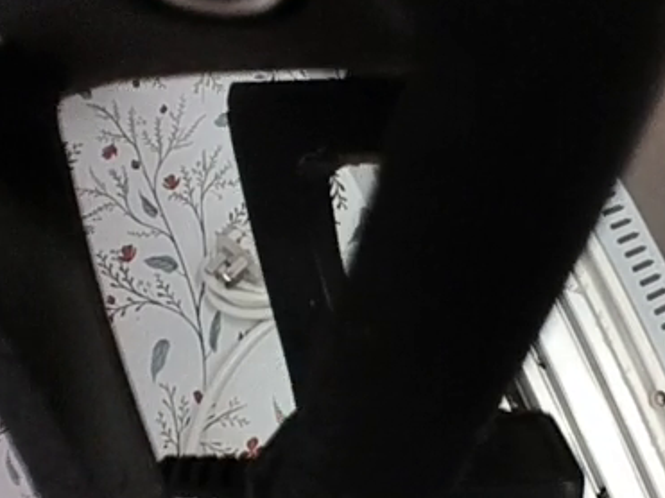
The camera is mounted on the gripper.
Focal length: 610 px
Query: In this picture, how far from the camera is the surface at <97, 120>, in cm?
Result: 42.9 centimetres.
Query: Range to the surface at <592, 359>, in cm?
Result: 35.0 centimetres.
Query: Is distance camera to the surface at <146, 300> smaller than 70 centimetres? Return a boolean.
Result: True
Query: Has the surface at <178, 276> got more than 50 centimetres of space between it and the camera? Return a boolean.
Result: False
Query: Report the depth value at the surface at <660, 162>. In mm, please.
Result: 400 millimetres.
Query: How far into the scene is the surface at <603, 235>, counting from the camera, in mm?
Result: 381 millimetres.
